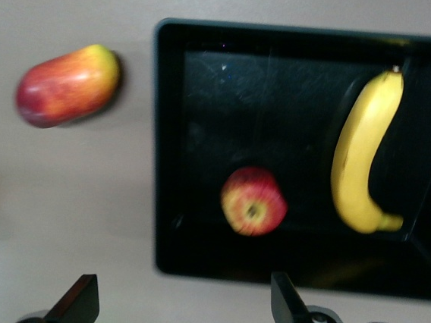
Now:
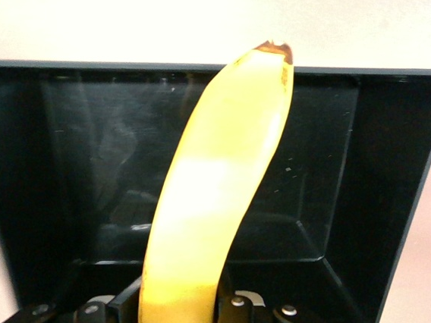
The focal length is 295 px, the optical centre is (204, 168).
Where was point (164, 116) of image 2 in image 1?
[284, 80]
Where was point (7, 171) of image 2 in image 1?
[167, 120]
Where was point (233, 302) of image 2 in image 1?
on the gripper
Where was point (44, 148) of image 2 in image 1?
[181, 109]
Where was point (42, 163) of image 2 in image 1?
[179, 121]
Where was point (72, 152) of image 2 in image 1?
[200, 114]
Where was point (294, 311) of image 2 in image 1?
on the gripper
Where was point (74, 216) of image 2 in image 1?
[195, 173]
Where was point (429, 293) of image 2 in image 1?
out of view
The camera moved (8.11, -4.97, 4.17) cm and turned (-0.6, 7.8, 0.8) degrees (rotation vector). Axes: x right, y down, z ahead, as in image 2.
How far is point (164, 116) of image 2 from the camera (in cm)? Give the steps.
In image 1: (284, 80)
Lens distortion: small
With the camera's turn undone = (284, 80) rotated by (0.6, -7.8, -0.8) degrees = (241, 78)
Parallax in x = 241 - 164 = 77 px
Pixels from centre = 241 - 204 = 37 px
Depth = (focal length · move right - pixels from centre · move ahead) / parallax = (295 · 8.11 - 37 · 4.17) / 77 = (2392.45 - 154.29) / 77 = 2238.16 / 77 = 29.1 cm
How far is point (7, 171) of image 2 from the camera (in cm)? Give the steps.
In image 1: (167, 120)
Lens distortion: small
With the camera's turn undone = (167, 120) rotated by (0.6, -7.8, -0.8) degrees = (124, 116)
Parallax in x = 124 - 7 = 117 px
Pixels from centre = 124 - 204 = -80 px
Depth = (focal length · move right - pixels from centre · move ahead) / parallax = (295 · 8.11 - (-80) · 4.17) / 117 = (2392.45 - (-333.6)) / 117 = 2726.05 / 117 = 23.3 cm
